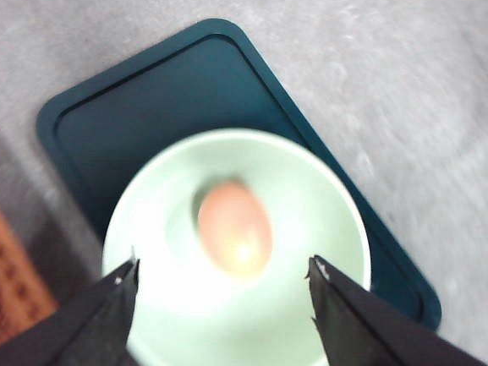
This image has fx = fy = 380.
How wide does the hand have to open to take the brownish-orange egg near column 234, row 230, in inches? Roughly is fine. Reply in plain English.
The brownish-orange egg near column 234, row 230 measures 2 inches across.
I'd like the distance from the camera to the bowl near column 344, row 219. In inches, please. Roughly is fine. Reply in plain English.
Seen from the camera, the bowl near column 344, row 219 lies at a depth of 9 inches.
